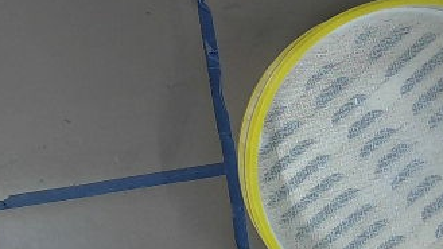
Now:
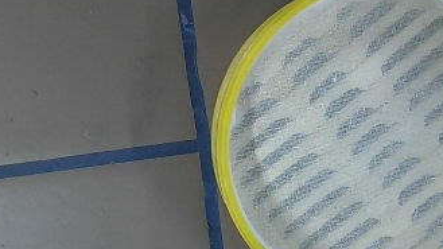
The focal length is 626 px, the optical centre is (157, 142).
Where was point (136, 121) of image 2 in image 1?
[165, 146]
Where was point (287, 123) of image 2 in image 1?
[311, 144]
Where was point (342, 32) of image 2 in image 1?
[361, 57]
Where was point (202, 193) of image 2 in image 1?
[230, 214]
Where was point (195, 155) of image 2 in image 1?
[223, 178]
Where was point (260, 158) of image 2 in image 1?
[286, 178]
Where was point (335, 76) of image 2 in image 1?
[356, 98]
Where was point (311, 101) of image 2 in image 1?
[334, 123]
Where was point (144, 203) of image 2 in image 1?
[174, 226]
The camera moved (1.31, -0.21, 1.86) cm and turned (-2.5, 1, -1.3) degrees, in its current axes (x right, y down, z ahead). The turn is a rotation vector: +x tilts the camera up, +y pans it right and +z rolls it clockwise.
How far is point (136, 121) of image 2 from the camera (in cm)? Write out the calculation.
Match in image 1: (165, 146)
Lens distortion: small
Without the rotation = (165, 146) rotated by (2.5, -1, 1.3) degrees = (154, 119)
Disparity in x = 154 - 136 = 18 px
Pixels from centre = 154 - 157 = -3 px
Depth = (focal length × move right - pixels from centre × move ahead) / disparity = (626 × 1.31 - (-3) × 1.86) / 18 = (820.06 - (-5.58)) / 18 = 825.64 / 18 = 45.9 cm
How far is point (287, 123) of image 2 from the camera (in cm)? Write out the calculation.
Match in image 1: (311, 144)
Lens distortion: small
Without the rotation = (311, 144) rotated by (2.5, -1, 1.3) degrees = (300, 120)
Disparity in x = 300 - 287 = 13 px
Pixels from centre = 300 - 157 = 143 px
Depth = (focal length × move right - pixels from centre × move ahead) / disparity = (626 × 1.31 - 143 × 1.86) / 13 = (820.06 - 265.98) / 13 = 554.08 / 13 = 42.6 cm
